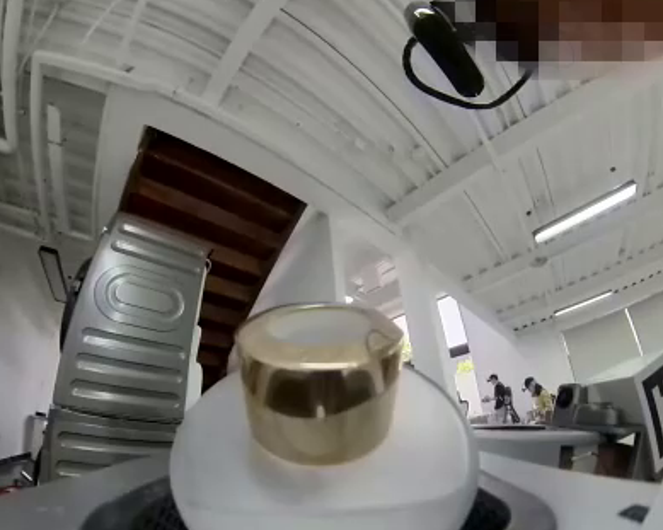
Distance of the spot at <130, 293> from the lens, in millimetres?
851 millimetres
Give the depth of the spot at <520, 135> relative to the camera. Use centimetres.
161 centimetres
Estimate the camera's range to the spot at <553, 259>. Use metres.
3.22 metres
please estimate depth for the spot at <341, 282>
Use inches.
70 inches
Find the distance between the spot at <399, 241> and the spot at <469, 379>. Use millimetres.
5100 millimetres
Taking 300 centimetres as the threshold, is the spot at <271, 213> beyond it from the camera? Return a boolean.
false
